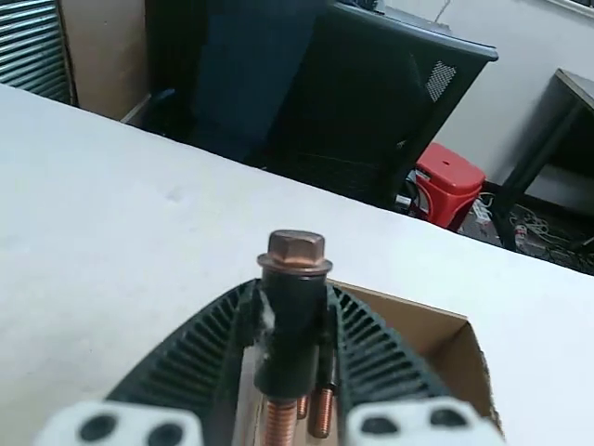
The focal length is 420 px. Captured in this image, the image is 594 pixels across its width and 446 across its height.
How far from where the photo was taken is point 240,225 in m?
0.416

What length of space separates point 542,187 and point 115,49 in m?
1.880

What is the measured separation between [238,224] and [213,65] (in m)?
0.202

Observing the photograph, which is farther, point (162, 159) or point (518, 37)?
point (518, 37)

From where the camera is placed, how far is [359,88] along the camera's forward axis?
57.7 cm

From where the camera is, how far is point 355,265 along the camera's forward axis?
41.6 cm

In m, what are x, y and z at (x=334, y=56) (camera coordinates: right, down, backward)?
(0.036, -0.209, -0.525)

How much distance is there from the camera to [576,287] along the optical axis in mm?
492

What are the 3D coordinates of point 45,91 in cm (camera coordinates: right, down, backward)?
(-60.0, -30.4, -97.0)

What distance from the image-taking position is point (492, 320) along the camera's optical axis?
410 millimetres

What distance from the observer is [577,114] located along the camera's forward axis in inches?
64.57

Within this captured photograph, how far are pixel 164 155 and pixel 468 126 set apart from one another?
1.837 meters

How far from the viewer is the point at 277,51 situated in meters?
0.476

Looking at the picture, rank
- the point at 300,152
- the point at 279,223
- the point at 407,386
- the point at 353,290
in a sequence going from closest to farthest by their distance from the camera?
the point at 407,386, the point at 353,290, the point at 279,223, the point at 300,152

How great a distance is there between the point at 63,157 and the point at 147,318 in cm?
22.1

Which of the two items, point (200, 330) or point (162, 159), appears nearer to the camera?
point (200, 330)

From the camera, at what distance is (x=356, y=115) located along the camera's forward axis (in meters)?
0.623

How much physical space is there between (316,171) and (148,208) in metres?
0.379

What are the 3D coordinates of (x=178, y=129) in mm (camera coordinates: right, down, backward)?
(-174, -128, -575)

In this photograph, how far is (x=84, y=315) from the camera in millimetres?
296

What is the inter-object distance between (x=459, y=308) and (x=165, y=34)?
1484mm

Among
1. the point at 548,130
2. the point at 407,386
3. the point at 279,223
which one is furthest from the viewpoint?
the point at 548,130

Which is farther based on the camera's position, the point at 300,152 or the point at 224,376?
the point at 300,152
